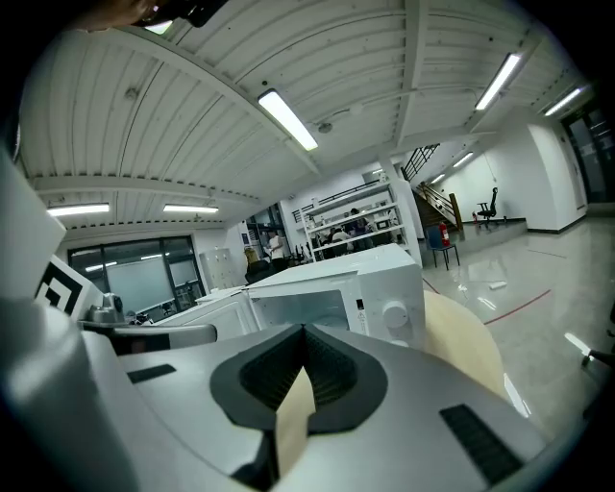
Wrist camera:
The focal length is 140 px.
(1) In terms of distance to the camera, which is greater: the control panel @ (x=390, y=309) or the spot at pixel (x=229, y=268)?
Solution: The spot at pixel (x=229, y=268)
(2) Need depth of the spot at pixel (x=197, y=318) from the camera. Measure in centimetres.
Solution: 28.9 centimetres
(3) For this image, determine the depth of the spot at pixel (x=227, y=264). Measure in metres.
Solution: 4.269 metres
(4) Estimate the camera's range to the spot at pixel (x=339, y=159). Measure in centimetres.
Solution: 298.2 centimetres
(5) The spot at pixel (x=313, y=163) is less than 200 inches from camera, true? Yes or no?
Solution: Yes
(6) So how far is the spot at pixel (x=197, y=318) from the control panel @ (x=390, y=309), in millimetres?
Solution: 405 millimetres
